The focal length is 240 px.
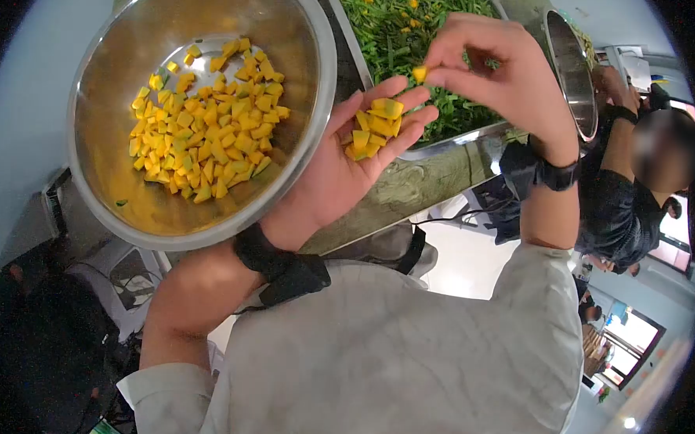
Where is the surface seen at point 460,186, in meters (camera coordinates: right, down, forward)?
(0.181, -0.047, 0.352)

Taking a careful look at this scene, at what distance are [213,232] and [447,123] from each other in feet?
0.985

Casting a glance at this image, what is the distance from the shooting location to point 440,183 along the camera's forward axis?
0.338 meters

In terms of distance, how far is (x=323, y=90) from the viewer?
16.4 centimetres

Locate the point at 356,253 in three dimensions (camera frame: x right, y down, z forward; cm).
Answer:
(1.6, 6.4, 41.3)

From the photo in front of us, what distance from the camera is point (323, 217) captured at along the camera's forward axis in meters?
0.236

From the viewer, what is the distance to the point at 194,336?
0.648 feet

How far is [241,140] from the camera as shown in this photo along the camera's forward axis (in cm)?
21.8

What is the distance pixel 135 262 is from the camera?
0.676ft

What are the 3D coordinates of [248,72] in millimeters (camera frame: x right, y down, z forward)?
(-113, -166, 225)

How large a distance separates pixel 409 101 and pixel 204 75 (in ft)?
0.793

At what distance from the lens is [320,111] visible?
0.168 m

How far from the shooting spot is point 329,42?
154 mm

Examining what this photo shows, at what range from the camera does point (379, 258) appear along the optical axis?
41.8 cm
